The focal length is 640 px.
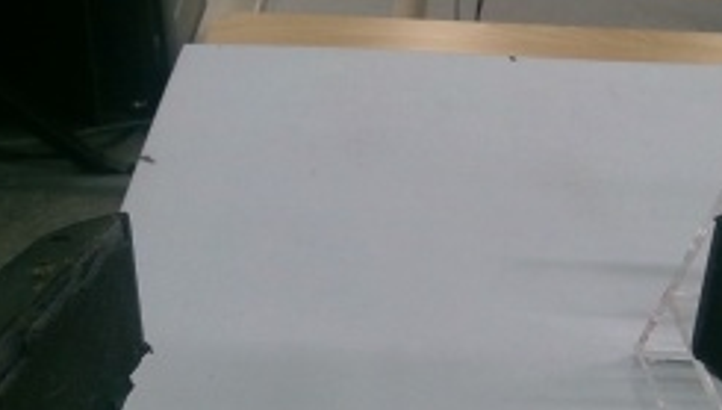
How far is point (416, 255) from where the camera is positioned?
0.26 m

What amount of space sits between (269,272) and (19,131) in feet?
4.38

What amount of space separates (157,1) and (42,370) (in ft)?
4.50

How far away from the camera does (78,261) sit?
7.5cm

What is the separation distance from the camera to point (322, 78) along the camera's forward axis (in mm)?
367

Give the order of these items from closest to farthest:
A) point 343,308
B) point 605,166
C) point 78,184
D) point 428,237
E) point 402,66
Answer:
point 343,308 → point 428,237 → point 605,166 → point 402,66 → point 78,184

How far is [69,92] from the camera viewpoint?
1287 millimetres

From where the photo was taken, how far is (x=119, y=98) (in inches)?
54.46

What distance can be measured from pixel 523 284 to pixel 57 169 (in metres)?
1.39

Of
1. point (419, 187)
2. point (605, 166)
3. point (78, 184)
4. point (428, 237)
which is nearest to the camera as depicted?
point (428, 237)

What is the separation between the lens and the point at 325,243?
0.26 metres

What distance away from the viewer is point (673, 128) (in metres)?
0.35

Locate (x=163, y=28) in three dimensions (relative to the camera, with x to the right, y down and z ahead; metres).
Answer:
(-0.416, -0.371, 1.354)

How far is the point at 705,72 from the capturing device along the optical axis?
41.1cm

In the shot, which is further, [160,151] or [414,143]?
[414,143]

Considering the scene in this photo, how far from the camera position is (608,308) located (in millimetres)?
240

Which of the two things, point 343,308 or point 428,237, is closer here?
point 343,308

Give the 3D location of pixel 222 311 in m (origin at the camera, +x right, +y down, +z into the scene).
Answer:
(-0.049, 0.038, 0.225)

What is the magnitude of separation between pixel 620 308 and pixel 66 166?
1409 millimetres

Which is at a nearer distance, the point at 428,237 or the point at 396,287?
the point at 396,287

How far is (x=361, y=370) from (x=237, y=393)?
41 mm

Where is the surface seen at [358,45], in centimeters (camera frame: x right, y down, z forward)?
(-0.2, -11.0, 44.9)

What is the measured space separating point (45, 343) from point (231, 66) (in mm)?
320
